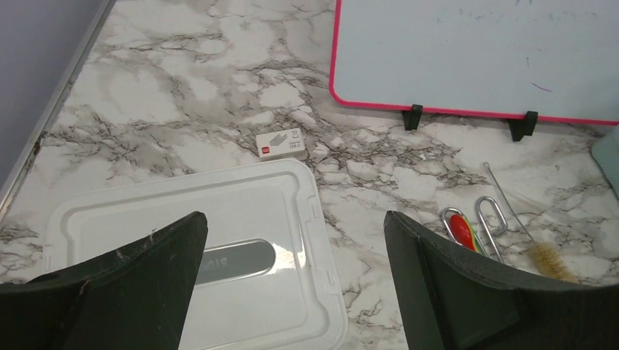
distance from camera to the point at [315, 274]?
Answer: 13.0 inches
How far is the point at [360, 276] from the point at [258, 240]?
Answer: 4.7 inches
how far is it the point at [151, 278] to the point at [525, 186]
Answer: 17.6 inches
If you measured from the camera, would the point at [244, 331] or the point at [525, 186] be closer?
Answer: The point at [244, 331]
What is the depth value of the point at [151, 278]?
Answer: 3.7 inches
Estimate the camera's range to the point at [343, 272].
Answer: 13.7 inches
Depth to the point at [258, 240], please.
Answer: 13.4 inches
